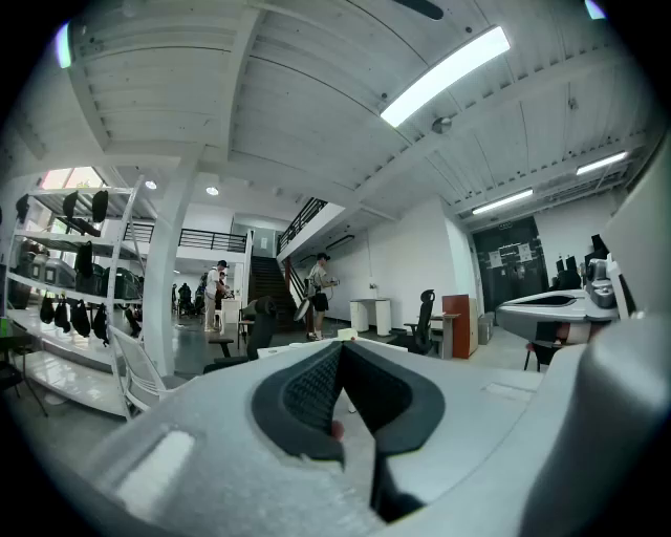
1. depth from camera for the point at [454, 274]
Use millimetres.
Around 2255 millimetres
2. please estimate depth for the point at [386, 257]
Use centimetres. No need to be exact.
Around 350 centimetres
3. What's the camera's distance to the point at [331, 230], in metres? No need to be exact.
Around 4.19 metres
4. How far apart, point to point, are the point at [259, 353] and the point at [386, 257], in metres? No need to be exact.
Around 3.17 metres
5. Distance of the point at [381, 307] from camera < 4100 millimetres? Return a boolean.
True
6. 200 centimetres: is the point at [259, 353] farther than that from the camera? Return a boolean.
False
